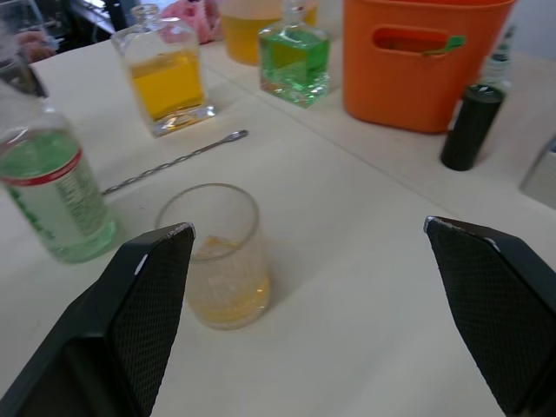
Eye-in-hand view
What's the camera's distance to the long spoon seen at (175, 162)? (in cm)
41 cm
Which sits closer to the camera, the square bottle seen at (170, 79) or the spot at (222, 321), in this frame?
the spot at (222, 321)
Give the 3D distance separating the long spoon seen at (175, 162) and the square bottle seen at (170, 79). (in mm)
103 mm
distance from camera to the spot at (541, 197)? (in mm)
327 mm
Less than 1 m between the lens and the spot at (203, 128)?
yes
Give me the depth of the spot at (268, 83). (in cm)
51 cm
